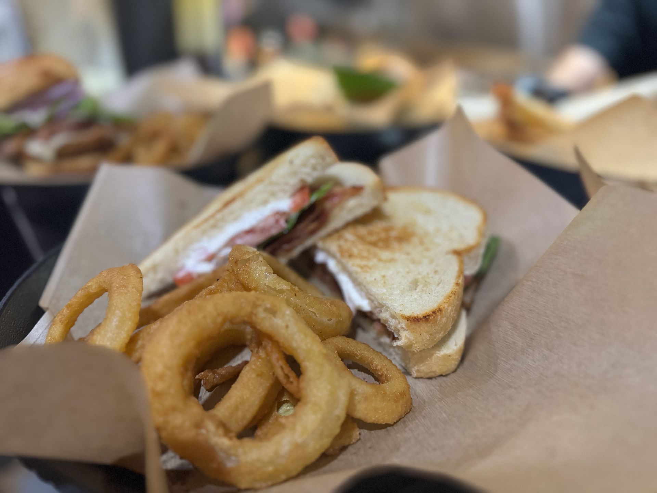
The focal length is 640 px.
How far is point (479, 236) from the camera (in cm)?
30.8
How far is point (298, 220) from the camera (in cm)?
31.8
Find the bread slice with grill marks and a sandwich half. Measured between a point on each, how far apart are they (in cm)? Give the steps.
Bread slice with grill marks: at (409, 262), depth ≈ 30.0 cm
Sandwich half: at (267, 213), depth ≈ 31.1 cm
Gap in the image plane ≈ 7.1 cm
Depth gap = 31.1 - 30.0 = 1.1 cm
Distance = sqrt(gap in the image plane^2 + depth gap^2) = sqrt(7.1^2 + 1.1^2) = 7.2 cm
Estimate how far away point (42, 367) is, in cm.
19.6
